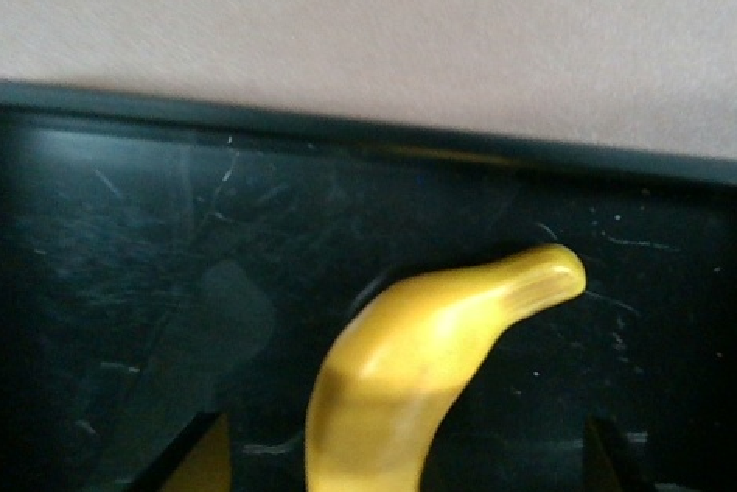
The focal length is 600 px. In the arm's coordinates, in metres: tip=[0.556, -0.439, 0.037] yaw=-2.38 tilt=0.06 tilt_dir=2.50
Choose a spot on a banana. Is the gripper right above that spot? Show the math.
Banana: pixel (401, 361)
Spot straight below the gripper: (406, 443)
Gap right in the picture: about -0.001 m
Gap up in the picture: about 0.023 m
Picture right, in the arm's axes = (cos(yaw), sin(yaw)) = (cos(-2.38), sin(-2.38)) = (-0.724, -0.690)
Picture up, in the arm's axes = (-sin(yaw), cos(yaw)) = (0.690, -0.724)
Move = gap right * picture right + gap up * picture up = -0.001 * (-0.724, -0.690) + 0.023 * (0.690, -0.724) = (0.017, -0.016) m
New position = tip + move = (0.556, -0.439) + (0.017, -0.016) = (0.573, -0.455) m
Distance to move = sqrt(0.017^2 + (-0.016)^2) = 0.023 m
Lined up (within 0.02 m)? 0.023 >= 0.02, so no
